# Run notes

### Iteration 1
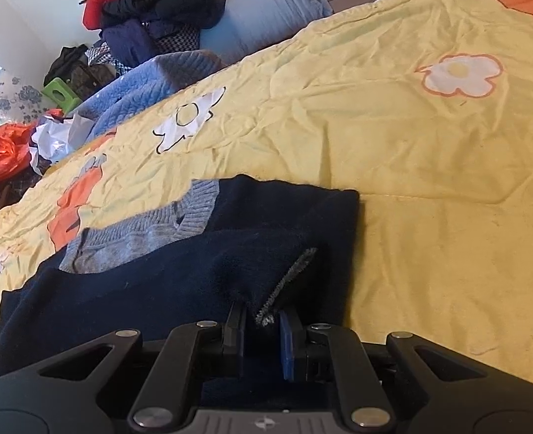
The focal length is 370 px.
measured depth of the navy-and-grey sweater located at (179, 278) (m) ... 0.198
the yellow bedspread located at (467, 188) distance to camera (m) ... 0.170
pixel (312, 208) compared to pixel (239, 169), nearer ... pixel (312, 208)
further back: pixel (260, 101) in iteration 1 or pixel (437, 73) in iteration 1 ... pixel (260, 101) in iteration 1
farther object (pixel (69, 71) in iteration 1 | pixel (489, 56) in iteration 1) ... pixel (69, 71) in iteration 1

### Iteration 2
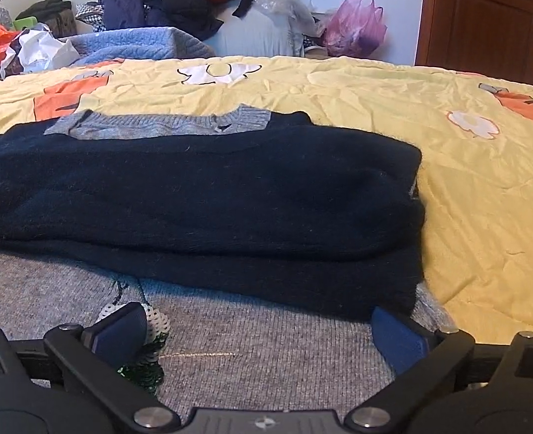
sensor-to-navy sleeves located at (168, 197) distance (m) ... 0.191

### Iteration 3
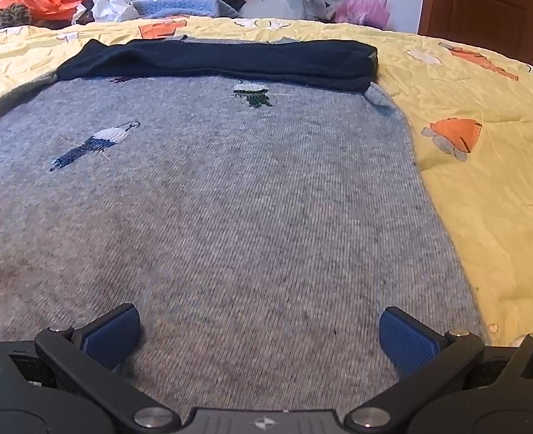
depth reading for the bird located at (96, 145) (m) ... 0.249
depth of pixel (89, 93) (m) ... 0.335
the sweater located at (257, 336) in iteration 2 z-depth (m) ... 0.136
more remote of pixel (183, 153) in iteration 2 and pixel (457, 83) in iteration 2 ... pixel (457, 83) in iteration 2
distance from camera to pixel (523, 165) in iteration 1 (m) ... 0.158
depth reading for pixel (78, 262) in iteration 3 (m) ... 0.160
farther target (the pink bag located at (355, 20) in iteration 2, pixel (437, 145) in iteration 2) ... pink bag located at (355, 20) in iteration 2
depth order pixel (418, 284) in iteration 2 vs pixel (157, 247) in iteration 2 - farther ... pixel (157, 247) in iteration 2
